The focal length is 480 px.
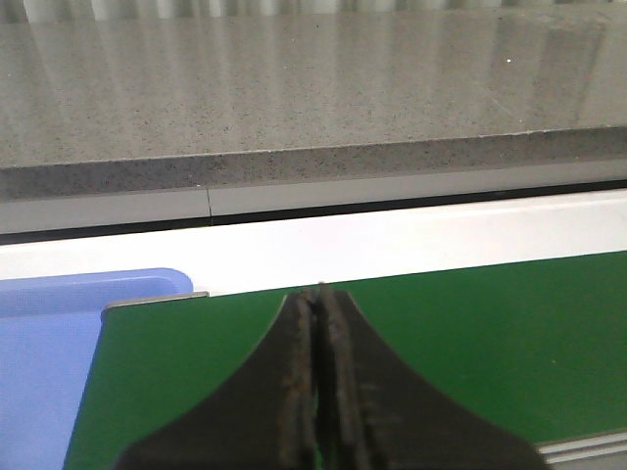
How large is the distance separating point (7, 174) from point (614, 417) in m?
0.555

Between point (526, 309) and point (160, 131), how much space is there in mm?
422

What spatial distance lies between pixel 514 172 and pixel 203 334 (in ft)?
1.432

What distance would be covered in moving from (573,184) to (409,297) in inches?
14.63

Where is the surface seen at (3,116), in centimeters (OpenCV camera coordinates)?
(-37.7, -11.8, 58.7)

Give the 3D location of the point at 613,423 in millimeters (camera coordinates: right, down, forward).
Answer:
(175, 123, 282)

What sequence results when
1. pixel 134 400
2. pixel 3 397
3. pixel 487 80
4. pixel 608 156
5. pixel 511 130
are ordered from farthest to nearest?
pixel 487 80 → pixel 608 156 → pixel 511 130 → pixel 3 397 → pixel 134 400

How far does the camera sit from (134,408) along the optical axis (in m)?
0.296

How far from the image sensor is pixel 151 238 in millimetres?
545

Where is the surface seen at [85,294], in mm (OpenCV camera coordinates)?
(-208, 74, 441)

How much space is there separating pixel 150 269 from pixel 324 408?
0.396 m

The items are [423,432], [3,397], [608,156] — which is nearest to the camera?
[423,432]

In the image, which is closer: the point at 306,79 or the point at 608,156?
the point at 608,156

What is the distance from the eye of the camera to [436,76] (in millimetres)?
684

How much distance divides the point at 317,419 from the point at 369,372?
0.025 m

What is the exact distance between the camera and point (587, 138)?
1.864 ft

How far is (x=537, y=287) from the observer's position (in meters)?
0.374

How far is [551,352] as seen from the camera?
32.6 centimetres

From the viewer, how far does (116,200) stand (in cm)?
53.8

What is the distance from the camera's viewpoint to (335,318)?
0.096 metres

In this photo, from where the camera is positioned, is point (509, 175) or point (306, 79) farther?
point (306, 79)

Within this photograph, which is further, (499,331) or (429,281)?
(429,281)

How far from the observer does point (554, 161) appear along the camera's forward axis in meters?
0.585
